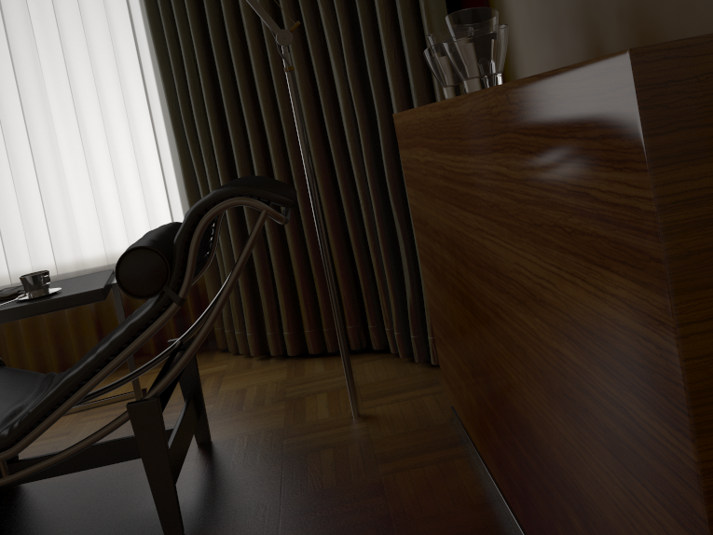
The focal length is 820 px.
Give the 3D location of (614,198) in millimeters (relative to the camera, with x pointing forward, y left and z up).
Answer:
(742, -235, 63)

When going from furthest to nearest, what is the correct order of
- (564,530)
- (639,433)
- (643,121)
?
(564,530) > (639,433) > (643,121)

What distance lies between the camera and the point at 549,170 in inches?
36.3

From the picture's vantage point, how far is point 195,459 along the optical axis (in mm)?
2538

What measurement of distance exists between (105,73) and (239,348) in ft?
4.49

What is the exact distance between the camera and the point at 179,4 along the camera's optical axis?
11.0 ft

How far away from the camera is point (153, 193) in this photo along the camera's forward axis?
3.74 m

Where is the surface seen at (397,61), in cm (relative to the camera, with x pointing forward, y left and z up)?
(274, -14, 70)

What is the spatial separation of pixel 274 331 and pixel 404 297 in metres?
0.67

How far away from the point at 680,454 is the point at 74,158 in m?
3.43

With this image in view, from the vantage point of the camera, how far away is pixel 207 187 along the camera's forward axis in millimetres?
3570

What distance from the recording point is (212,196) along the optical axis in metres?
1.97

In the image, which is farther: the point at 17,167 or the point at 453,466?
the point at 17,167

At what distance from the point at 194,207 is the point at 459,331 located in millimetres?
690

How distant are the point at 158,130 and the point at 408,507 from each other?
232 cm

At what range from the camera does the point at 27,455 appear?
2.89 meters

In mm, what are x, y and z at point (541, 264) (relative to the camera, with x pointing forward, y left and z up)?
(1044, -235, 4)

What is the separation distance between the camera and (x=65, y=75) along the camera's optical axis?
365 centimetres

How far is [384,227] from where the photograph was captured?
117 inches

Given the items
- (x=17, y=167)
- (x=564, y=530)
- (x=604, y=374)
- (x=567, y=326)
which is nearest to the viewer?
(x=604, y=374)

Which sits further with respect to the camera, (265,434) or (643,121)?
(265,434)

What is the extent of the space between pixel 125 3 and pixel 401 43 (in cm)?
154

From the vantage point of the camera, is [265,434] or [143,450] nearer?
[143,450]
